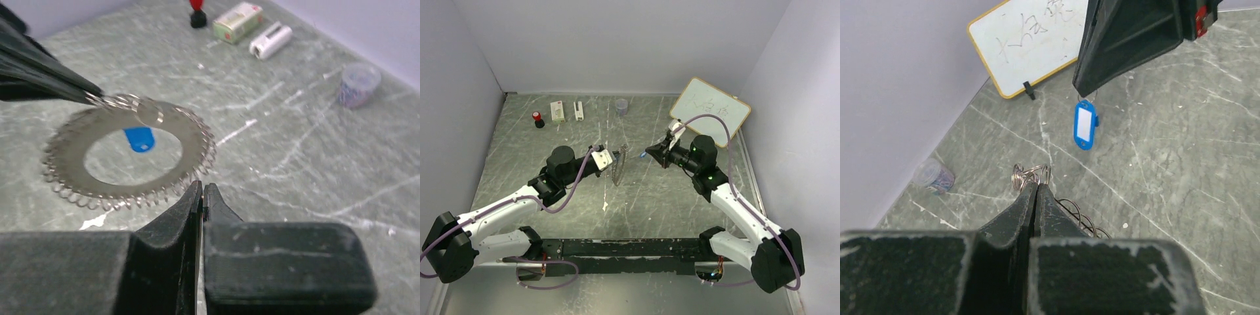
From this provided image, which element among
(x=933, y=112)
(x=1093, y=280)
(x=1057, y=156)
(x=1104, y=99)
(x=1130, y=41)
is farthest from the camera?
(x=933, y=112)

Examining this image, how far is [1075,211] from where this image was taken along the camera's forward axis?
0.396 meters

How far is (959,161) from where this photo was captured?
0.566 meters

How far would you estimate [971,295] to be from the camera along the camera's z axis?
3.9 cm

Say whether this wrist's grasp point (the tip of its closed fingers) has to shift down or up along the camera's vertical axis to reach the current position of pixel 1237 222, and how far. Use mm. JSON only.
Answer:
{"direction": "down", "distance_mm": 58}

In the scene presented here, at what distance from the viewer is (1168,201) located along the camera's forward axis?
1.149 feet

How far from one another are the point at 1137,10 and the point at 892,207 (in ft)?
1.995

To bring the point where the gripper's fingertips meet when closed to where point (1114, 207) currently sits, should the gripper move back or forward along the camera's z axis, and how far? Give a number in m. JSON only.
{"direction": "forward", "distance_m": 0.227}

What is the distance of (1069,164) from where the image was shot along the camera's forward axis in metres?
0.448

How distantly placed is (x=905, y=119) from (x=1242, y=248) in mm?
650

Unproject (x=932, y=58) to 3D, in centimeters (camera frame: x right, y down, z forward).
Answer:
(-27.4, -23.7, 59.6)

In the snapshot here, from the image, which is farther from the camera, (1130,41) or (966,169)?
(966,169)

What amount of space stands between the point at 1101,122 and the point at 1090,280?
0.457 m

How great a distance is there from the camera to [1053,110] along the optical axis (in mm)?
539

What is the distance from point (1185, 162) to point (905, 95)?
575 mm

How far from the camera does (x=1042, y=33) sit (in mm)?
578

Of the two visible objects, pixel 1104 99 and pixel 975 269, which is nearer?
pixel 975 269

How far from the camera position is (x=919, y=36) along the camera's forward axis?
560mm

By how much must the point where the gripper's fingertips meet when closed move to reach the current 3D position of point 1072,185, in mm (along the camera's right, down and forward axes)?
(37, 24, 273)

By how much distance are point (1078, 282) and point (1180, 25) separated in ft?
0.642

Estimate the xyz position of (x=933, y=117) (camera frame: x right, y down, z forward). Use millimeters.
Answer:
(-288, -103, 636)

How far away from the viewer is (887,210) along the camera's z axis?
1.869 ft

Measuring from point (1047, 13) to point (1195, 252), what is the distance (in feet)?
1.812

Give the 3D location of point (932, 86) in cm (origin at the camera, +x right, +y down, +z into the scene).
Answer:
(-28.2, -17.5, 61.5)

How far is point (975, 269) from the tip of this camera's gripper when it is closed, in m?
0.110

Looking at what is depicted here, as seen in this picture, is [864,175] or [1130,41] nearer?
[1130,41]

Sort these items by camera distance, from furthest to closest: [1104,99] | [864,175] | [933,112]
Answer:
[933,112] > [864,175] > [1104,99]
